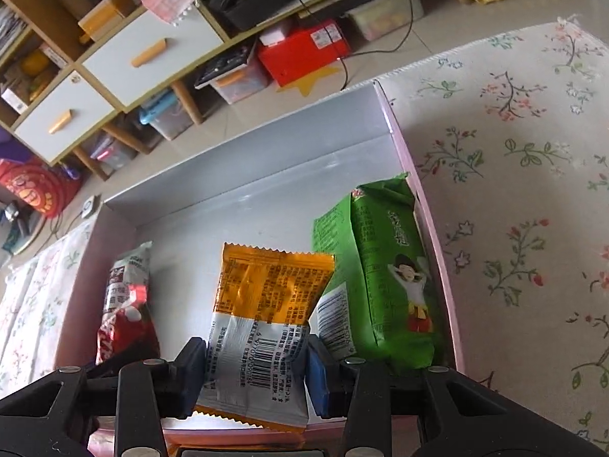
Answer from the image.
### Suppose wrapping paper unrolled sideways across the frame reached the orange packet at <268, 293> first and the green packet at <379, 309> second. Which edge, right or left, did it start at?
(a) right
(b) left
(b)

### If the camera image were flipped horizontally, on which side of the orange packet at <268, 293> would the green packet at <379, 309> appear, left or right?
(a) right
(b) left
(b)

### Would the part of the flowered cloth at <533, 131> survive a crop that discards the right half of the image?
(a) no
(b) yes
(a)

